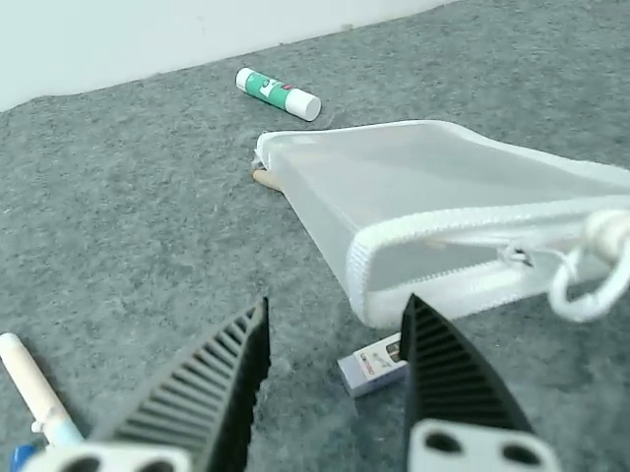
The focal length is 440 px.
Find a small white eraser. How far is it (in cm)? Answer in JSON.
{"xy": [372, 367], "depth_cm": 20.5}
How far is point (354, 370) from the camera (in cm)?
20.5
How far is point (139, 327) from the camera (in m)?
0.25
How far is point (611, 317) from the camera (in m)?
0.21
